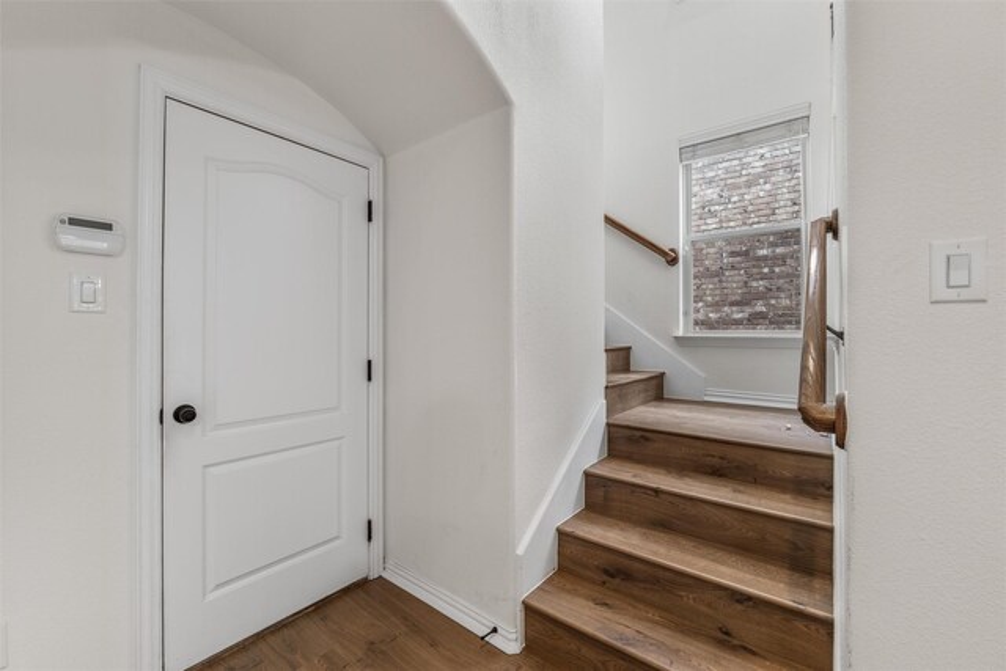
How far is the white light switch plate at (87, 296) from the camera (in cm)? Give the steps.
Endpoints: (87, 275), (87, 312)
Physical size ≈ 11.7 cm
Size in pixels = 312 - 275 = 37 px
Focal length ≈ 440 px
Depth = focal length * physical size / size in pixels = 440 * 11.7 / 37 = 139.1 cm
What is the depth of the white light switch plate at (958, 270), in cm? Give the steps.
Endpoints: (958, 239), (958, 302)
Physical size ≈ 11.7 cm
Size in pixels = 302 - 239 = 63 px
Depth = focal length * physical size / size in pixels = 440 * 11.7 / 63 = 81.7 cm
